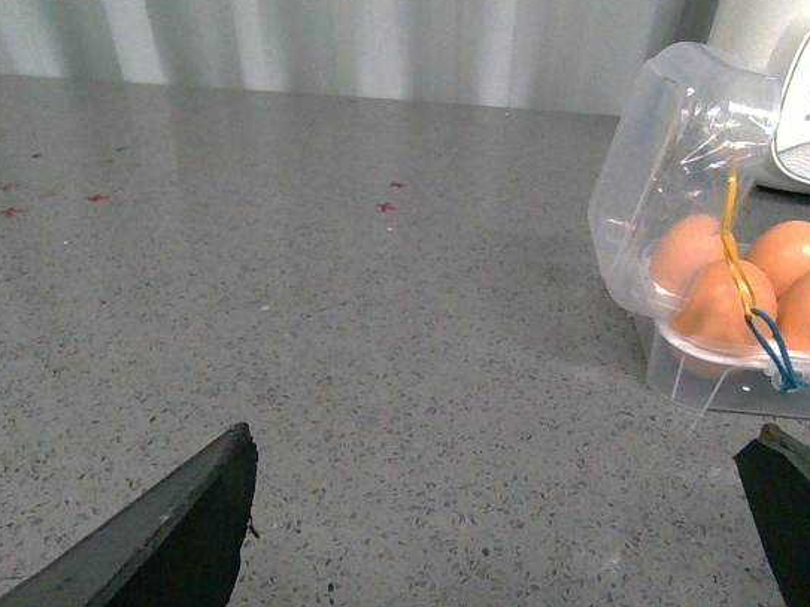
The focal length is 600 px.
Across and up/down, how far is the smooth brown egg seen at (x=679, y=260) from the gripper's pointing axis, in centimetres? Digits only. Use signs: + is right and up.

[9.2, -3.6]

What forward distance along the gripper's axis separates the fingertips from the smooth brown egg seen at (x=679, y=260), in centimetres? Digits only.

15.8

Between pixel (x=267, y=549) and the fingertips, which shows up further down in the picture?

pixel (x=267, y=549)

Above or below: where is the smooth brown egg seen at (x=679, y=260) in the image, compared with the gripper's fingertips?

above

